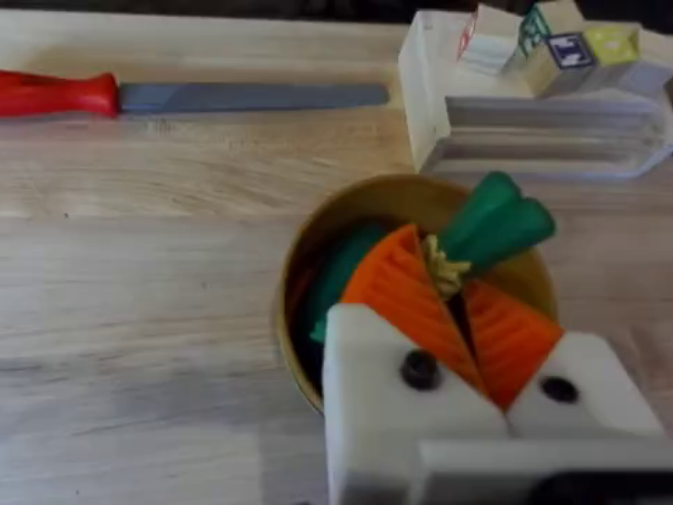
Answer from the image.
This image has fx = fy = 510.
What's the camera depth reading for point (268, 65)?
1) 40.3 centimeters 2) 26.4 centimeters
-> 1
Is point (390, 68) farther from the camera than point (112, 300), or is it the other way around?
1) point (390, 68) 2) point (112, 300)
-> 1
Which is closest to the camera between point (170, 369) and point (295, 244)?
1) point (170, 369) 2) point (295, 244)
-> 2
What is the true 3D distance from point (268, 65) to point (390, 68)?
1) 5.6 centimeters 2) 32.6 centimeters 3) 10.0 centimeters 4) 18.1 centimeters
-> 3
